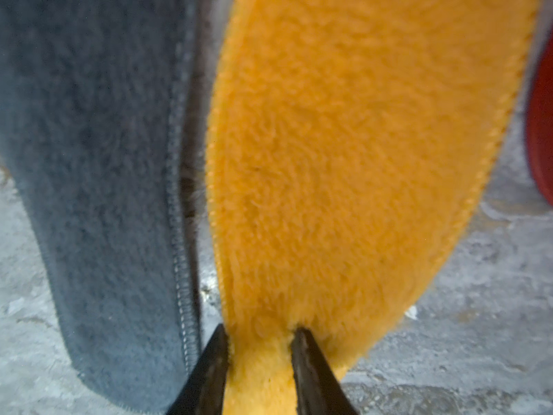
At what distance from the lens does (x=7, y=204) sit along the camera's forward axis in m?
0.083

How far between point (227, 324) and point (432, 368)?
0.096m

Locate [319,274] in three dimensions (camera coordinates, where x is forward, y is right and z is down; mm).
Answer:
(84, 15, 22)

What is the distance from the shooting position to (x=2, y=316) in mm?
106

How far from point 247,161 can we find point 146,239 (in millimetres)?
46

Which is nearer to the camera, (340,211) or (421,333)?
(340,211)

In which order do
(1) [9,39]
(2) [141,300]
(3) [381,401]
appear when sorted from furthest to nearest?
(3) [381,401] → (2) [141,300] → (1) [9,39]

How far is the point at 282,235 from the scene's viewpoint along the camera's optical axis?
0.080 meters

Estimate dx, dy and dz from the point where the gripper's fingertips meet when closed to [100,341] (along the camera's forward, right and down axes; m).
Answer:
(0.007, -0.076, 0.008)

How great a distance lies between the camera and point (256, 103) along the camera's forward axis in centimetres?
6.6

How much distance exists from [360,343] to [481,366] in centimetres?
6.2

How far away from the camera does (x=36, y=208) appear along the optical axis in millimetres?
78

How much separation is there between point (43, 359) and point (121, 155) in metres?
0.129

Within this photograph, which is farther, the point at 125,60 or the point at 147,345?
the point at 147,345

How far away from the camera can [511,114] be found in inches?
2.77

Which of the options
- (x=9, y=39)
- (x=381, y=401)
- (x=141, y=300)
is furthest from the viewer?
(x=381, y=401)

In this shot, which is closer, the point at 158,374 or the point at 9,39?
the point at 9,39

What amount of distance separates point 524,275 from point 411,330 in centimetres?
4.4

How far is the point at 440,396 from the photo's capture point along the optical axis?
0.388ft

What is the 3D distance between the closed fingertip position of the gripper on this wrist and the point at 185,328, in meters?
0.035

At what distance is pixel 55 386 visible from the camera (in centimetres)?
12.5

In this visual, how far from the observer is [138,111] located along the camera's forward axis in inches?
2.47

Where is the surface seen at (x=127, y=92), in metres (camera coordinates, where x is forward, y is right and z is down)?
(0.061, -0.041, -0.029)

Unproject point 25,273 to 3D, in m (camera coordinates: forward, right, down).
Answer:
(0.096, -0.111, 0.027)

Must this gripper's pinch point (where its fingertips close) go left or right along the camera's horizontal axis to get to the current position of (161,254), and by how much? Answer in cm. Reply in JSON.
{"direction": "left", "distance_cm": 3.7}

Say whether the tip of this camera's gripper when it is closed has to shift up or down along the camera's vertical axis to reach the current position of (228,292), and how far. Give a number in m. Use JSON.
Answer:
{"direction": "up", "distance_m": 0.020}

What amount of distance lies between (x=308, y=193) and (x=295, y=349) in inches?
2.19
